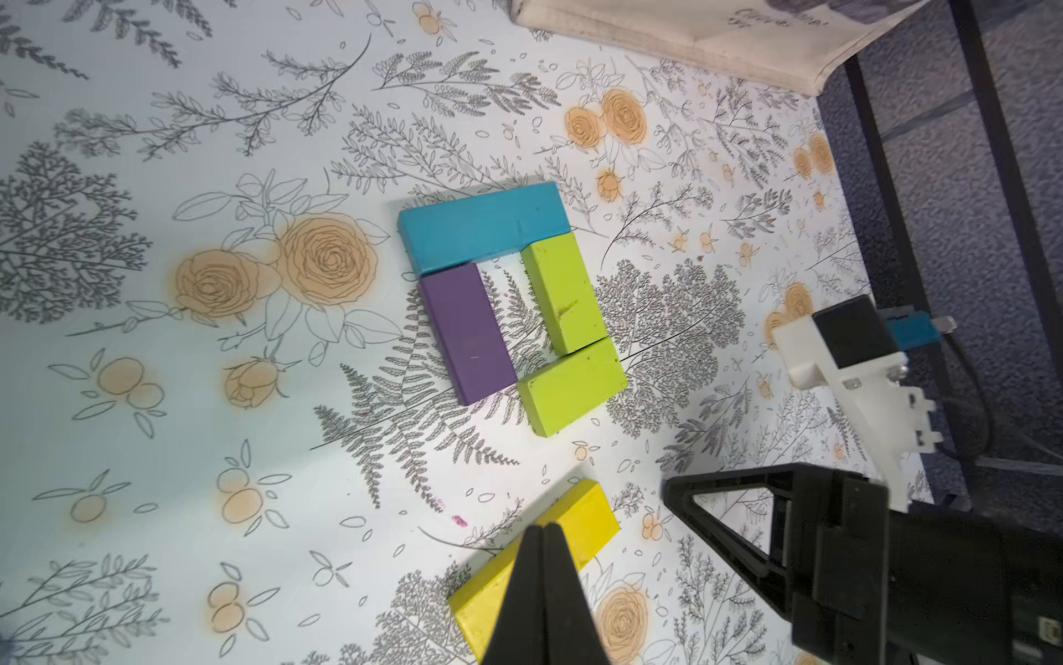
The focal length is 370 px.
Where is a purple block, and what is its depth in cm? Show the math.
Location: (468, 331)
Opposite edges: (444, 269), (491, 394)
Apparent size = √((491 − 444)² + (394 − 269)²) = 134 px
Physical size ≈ 6.0 cm
Depth = focal length × physical size / apparent size = 370 × 6.0 / 134 = 16.6 cm
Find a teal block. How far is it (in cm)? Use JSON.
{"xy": [480, 230], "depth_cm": 18.9}
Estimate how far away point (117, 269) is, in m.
0.138
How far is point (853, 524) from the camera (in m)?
0.148
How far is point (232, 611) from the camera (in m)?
0.139
